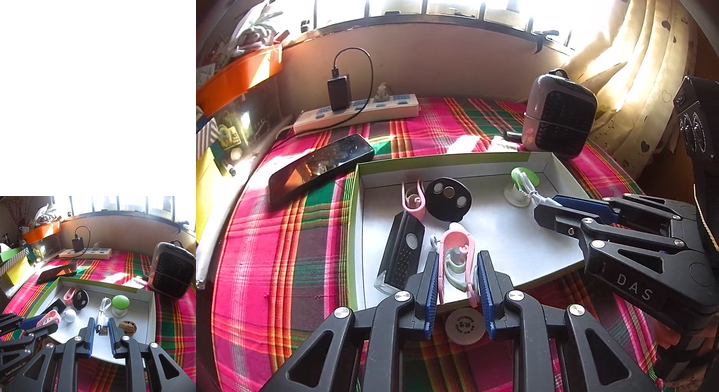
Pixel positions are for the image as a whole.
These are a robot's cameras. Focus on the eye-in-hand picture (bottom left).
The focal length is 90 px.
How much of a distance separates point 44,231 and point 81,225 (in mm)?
212

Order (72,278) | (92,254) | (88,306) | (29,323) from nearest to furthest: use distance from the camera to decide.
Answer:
(29,323), (88,306), (72,278), (92,254)

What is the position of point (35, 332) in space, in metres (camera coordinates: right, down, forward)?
(-0.085, 0.051, 0.097)

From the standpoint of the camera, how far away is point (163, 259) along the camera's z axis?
15.1cm

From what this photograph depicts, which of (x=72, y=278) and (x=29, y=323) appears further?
(x=72, y=278)

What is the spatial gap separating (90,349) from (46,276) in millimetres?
317

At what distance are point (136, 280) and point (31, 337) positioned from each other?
0.881 feet

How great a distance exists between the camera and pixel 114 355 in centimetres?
6.4

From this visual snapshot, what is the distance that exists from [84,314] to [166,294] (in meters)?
0.204

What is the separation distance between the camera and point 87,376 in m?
0.105

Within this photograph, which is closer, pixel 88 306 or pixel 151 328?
pixel 151 328

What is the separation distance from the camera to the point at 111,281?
25.4 centimetres

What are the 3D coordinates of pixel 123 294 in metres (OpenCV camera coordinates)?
(0.056, 0.001, 0.203)

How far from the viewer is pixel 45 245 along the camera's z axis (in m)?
0.430

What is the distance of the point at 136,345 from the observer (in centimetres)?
6.5

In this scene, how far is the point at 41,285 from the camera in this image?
0.281m

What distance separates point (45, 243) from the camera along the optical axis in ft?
1.389

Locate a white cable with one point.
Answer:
[103,315]
